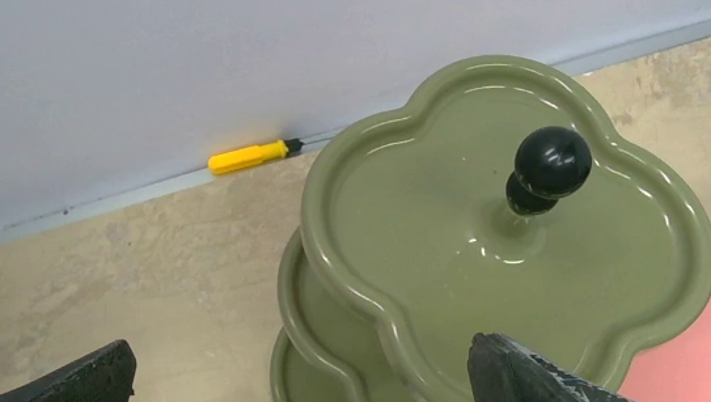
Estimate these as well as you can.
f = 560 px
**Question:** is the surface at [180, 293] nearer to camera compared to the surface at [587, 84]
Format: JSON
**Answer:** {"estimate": true}

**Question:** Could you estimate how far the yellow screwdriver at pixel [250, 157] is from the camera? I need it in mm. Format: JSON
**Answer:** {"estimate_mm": 591}

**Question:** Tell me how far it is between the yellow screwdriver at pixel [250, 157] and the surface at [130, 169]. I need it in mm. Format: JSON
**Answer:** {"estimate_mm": 121}

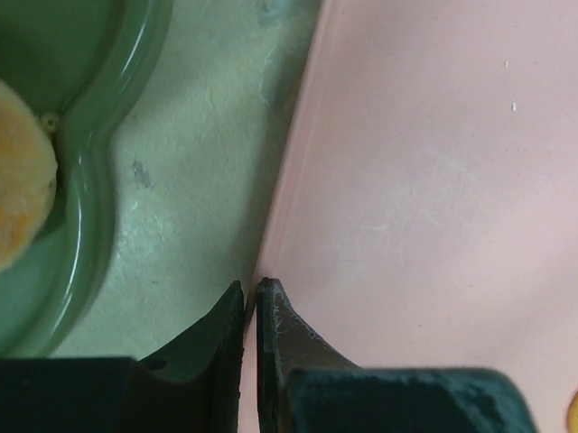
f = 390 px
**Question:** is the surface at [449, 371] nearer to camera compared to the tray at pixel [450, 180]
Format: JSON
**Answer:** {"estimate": true}

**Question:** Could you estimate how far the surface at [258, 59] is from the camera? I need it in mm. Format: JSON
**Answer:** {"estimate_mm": 136}

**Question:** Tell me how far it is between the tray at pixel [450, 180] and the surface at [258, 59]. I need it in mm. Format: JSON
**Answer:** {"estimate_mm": 87}

